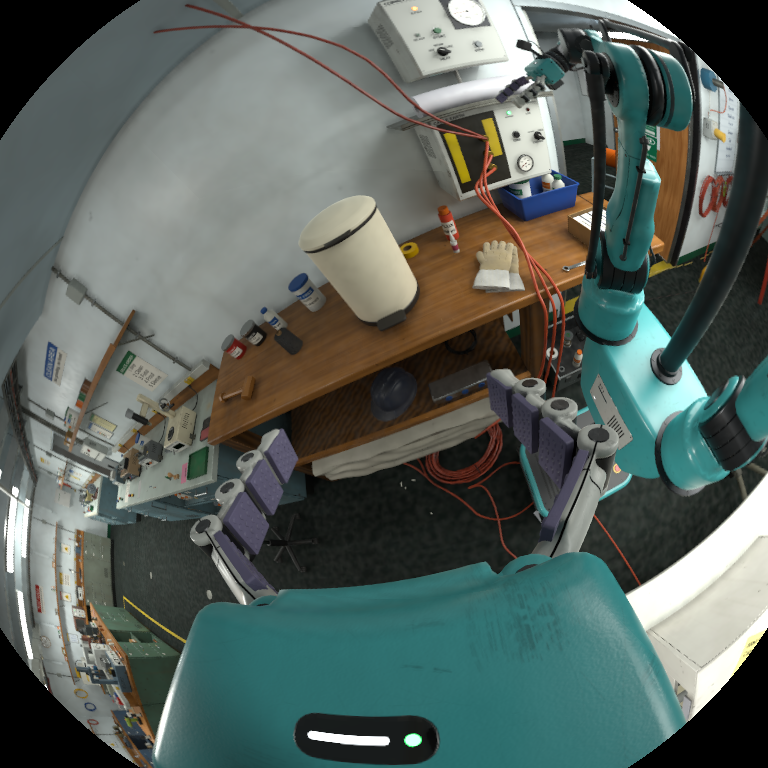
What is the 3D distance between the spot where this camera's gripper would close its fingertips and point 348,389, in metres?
1.397

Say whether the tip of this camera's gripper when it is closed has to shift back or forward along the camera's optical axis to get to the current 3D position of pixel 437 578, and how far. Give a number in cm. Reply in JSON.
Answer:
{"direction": "back", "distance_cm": 10.8}

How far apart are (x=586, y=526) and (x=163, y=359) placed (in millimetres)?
1913

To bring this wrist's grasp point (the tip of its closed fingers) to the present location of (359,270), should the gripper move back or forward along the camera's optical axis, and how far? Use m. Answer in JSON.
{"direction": "forward", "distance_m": 0.550}

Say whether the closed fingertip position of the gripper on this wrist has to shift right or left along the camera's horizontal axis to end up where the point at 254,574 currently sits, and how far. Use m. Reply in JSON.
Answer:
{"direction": "left", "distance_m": 0.039}

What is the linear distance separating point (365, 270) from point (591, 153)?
518.5cm

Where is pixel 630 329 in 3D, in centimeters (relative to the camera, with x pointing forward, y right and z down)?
(40.8, 52.4, -11.6)

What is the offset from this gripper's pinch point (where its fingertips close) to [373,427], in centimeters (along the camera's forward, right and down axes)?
(119.8, -5.3, 19.6)

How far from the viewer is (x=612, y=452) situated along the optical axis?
0.062 m

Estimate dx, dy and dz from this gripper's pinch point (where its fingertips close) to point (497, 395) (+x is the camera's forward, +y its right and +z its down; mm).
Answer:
(-18, 56, -14)

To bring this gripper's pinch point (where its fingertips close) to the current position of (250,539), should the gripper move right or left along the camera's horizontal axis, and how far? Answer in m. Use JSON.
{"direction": "left", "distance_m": 0.055}

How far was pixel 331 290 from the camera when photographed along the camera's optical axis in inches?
45.05

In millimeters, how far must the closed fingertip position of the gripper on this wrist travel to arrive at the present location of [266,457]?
67

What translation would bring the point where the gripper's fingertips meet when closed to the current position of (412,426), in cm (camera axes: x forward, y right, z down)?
(113.6, 13.4, 18.2)

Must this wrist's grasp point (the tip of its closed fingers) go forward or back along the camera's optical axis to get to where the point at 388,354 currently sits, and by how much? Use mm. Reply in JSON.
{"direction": "forward", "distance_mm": 681}

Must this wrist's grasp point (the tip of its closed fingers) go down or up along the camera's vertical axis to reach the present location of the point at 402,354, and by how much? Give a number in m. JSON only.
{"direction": "up", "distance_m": 0.109}

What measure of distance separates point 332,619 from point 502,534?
5.290 ft

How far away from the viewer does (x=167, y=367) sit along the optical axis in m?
1.376

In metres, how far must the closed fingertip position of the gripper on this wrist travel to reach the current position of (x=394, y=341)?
0.712

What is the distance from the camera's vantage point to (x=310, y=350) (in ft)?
3.310
